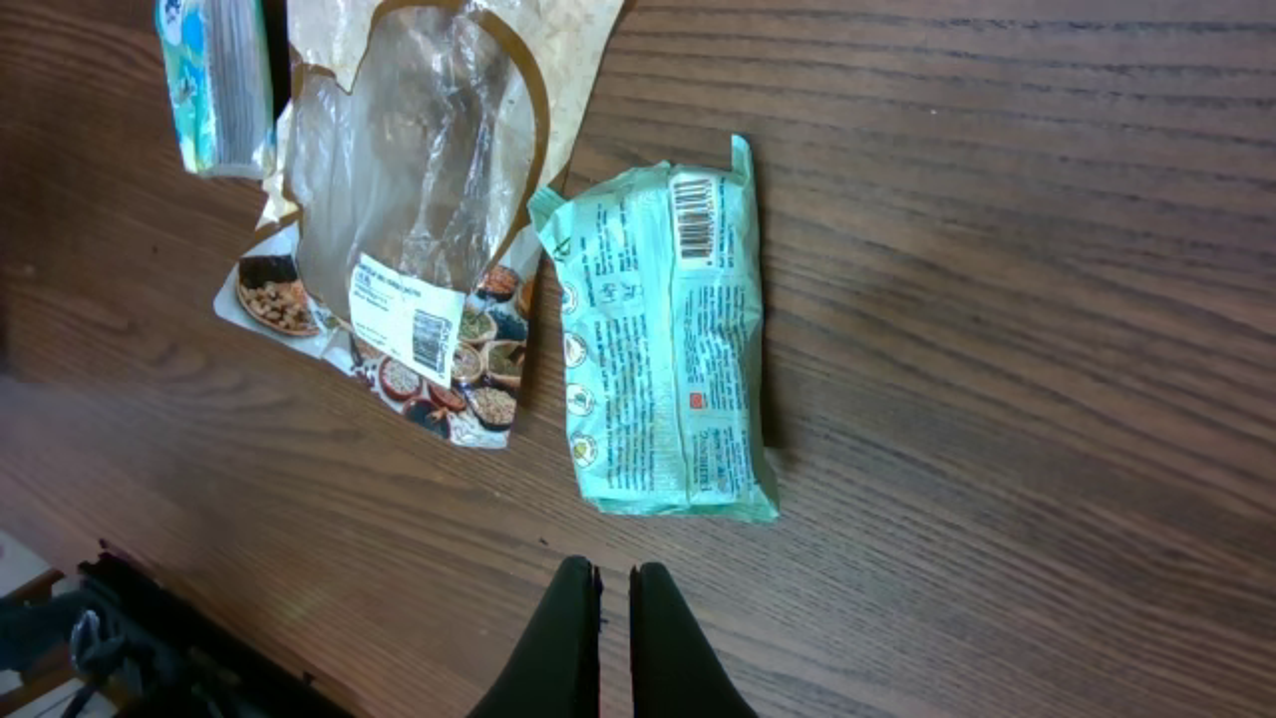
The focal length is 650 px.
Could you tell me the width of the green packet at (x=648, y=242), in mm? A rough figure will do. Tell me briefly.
67 mm
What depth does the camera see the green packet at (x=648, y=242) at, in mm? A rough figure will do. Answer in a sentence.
Its depth is about 209 mm.
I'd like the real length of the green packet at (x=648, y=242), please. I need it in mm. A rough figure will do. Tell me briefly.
Estimated 118 mm.
